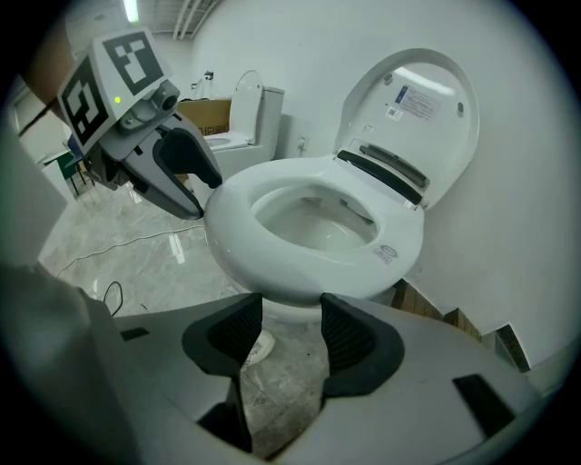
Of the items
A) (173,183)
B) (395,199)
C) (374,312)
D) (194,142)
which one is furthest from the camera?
(395,199)

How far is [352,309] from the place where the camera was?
0.066 m

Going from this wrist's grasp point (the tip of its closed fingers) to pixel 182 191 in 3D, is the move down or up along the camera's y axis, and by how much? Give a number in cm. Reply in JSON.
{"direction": "up", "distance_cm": 9.1}

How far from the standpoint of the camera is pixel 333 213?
0.464 metres

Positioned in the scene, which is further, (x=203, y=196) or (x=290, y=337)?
(x=203, y=196)

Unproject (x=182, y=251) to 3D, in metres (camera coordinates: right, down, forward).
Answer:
(-0.567, 0.111, 0.599)

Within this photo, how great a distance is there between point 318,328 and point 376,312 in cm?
51.7

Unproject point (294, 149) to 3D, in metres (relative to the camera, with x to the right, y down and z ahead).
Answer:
(0.021, -0.504, 0.787)

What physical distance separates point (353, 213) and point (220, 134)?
97.0 cm

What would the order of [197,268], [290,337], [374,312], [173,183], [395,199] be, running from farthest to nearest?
[197,268] > [290,337] > [395,199] > [173,183] > [374,312]

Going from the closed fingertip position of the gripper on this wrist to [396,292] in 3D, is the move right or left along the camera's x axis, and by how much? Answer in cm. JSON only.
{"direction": "right", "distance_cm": 57.4}

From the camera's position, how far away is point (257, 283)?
10.6 cm

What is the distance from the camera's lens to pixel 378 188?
33.7cm

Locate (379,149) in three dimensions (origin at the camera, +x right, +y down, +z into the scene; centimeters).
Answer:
(31.4, -28.6, 39.6)

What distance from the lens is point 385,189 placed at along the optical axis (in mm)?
329

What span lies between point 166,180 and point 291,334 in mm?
550

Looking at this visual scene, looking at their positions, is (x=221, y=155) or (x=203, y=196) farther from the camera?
(x=203, y=196)

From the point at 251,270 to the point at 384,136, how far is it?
55.0 centimetres

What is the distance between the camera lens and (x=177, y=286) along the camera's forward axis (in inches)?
19.23

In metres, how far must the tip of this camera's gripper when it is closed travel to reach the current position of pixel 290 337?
0.457

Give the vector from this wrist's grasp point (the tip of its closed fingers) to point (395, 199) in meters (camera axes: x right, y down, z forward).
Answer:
(0.289, -0.136, 0.209)

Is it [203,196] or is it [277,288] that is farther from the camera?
[203,196]

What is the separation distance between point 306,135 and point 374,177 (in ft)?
1.772

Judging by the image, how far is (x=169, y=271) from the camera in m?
0.521

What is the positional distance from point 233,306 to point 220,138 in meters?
0.988

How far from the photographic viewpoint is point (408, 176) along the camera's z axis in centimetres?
36.7

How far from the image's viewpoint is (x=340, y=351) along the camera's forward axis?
0.064m
